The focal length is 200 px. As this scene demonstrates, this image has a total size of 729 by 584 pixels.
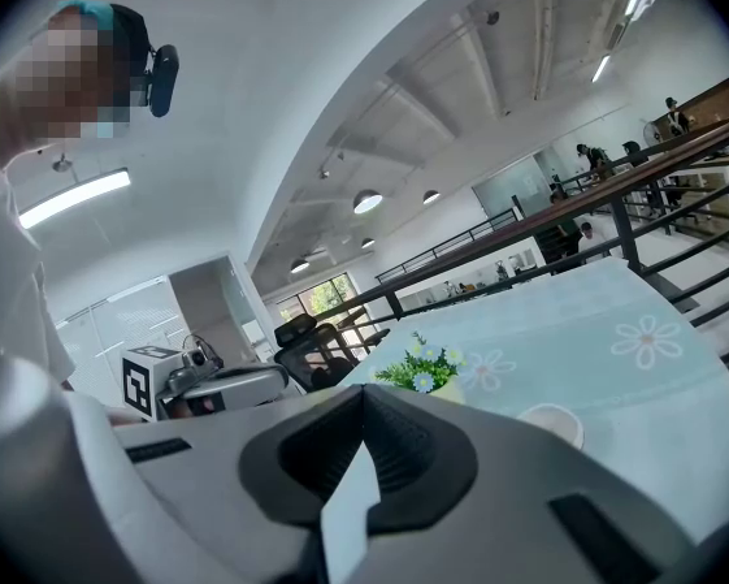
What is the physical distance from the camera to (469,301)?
86.4 centimetres

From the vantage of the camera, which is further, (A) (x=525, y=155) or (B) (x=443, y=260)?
(A) (x=525, y=155)

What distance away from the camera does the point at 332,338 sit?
1.577 m

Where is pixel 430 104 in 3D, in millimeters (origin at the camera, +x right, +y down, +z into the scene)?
(1381, -3829, 2949)

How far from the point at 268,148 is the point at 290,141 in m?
0.419

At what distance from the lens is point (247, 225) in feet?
7.382

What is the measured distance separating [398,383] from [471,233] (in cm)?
566.0

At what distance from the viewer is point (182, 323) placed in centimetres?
188.3

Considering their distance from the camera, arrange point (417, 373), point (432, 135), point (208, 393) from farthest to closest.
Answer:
point (432, 135) → point (417, 373) → point (208, 393)

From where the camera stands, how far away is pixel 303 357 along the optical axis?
4.601ft

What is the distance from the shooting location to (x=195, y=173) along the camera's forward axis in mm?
2021

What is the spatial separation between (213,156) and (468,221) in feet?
19.022

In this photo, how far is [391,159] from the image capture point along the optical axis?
408.0cm

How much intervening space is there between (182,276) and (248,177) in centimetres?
166.2

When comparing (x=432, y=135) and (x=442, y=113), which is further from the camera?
(x=432, y=135)

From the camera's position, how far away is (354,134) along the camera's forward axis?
308.8 cm

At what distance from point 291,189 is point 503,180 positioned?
5.586 meters

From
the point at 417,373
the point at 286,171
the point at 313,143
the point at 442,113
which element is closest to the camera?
the point at 417,373

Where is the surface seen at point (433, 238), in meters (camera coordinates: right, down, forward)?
(2.072, -1.590, 5.580)

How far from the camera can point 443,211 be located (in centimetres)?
516.1

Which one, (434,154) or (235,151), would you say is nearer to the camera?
(235,151)

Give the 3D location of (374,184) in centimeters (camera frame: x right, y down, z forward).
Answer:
(27.9, -283.6, 473.1)

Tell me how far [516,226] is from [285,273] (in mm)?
5150
